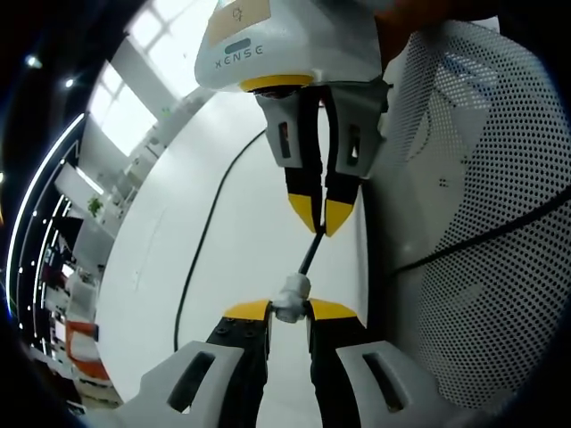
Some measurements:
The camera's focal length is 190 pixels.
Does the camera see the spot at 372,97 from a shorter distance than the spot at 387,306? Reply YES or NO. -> YES
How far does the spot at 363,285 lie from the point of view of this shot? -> 7 in
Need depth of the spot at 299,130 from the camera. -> 5 in
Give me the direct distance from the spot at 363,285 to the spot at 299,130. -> 7 in
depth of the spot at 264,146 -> 17 in
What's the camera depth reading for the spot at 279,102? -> 4 in
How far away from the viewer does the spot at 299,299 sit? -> 4 in
